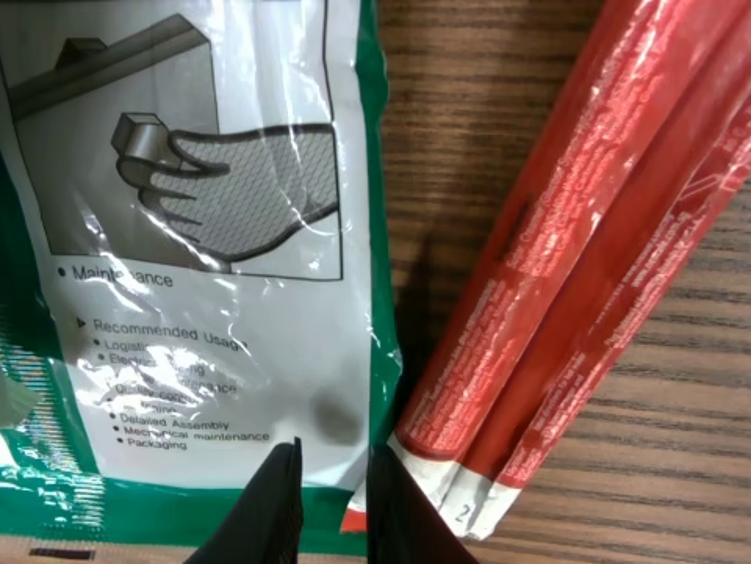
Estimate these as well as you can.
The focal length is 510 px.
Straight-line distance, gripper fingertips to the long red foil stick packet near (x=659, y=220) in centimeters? approx. 6.8 cm
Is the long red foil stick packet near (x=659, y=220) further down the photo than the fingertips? no
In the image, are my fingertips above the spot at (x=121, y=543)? yes
